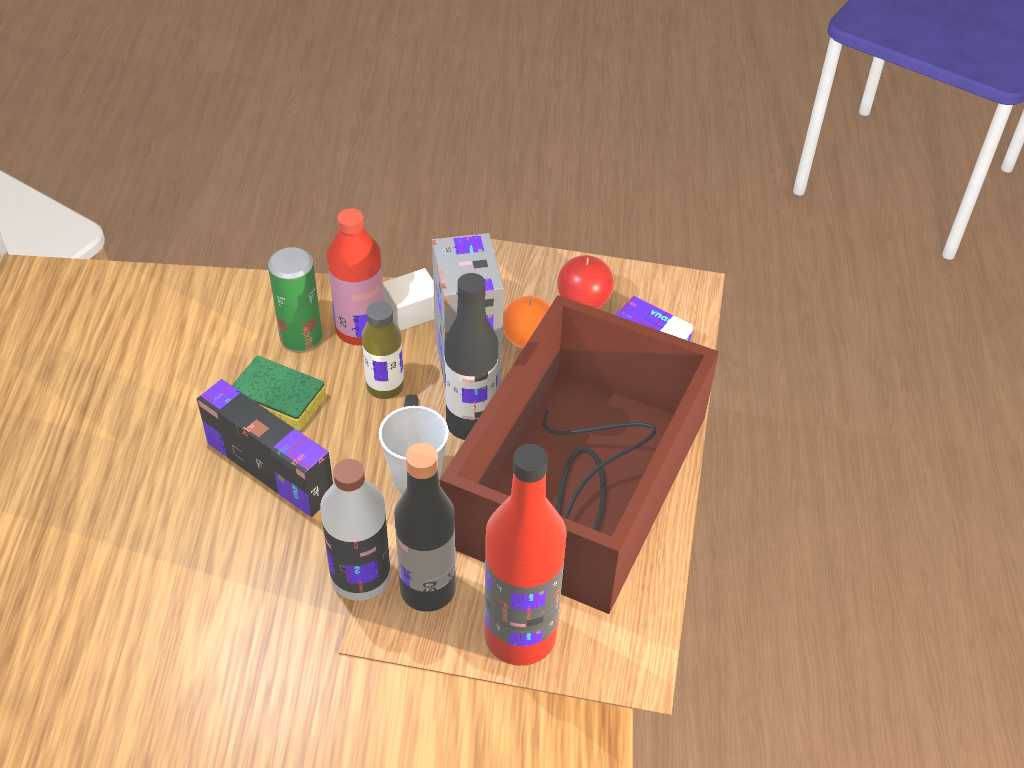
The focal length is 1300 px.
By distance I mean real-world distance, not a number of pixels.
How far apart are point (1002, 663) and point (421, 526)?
4.760ft

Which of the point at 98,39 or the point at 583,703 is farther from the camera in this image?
the point at 98,39

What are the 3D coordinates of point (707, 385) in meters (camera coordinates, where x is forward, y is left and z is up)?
(1.479, -0.222, -0.002)

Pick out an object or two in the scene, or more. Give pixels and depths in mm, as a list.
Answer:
- bottle (382,352): 1509 mm

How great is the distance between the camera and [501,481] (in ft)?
4.88

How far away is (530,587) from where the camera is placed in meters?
1.23

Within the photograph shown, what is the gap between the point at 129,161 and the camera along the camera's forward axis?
3.13 meters

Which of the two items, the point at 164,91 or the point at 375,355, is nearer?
the point at 375,355

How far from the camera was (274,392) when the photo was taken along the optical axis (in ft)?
5.04

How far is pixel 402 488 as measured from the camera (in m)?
1.47

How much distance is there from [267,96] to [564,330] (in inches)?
79.40

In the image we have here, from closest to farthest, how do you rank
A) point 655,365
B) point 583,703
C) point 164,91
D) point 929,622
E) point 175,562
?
1. point 583,703
2. point 175,562
3. point 655,365
4. point 929,622
5. point 164,91

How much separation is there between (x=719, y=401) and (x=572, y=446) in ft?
3.98

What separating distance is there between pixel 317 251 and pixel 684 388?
1594 millimetres

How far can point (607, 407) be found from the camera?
1565 mm

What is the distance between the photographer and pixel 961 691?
226.1cm

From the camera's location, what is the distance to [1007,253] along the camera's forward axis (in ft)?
9.83

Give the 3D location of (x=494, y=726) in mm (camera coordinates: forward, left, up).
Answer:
(1296, 17, -341)
